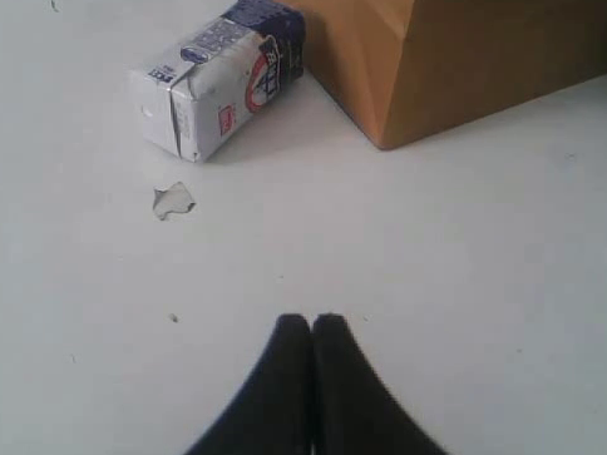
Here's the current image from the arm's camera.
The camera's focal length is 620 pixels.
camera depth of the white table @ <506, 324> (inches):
10.7
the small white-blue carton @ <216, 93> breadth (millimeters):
53
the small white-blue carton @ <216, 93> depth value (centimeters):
30.6
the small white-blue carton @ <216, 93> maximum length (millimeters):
109
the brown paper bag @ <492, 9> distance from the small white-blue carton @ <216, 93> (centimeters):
14.2
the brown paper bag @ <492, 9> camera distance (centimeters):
30.4
